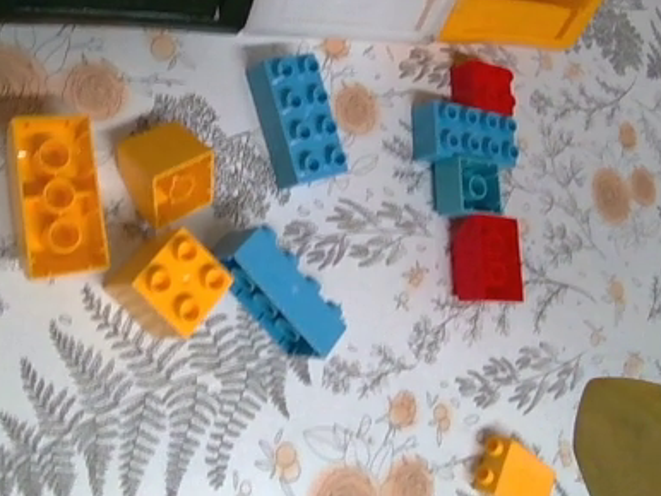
- If the gripper wants to steer clear of the white bin at 372,14, which way should it move laterally?
- Left.
- If the gripper's fingertips can travel only 6 inches, is the loose legos out of reach? True or false?
- True.
- If the robot picked up the white bin at 372,14 and carried it over to the loose legos, would it move up or down in the image?
- Down.
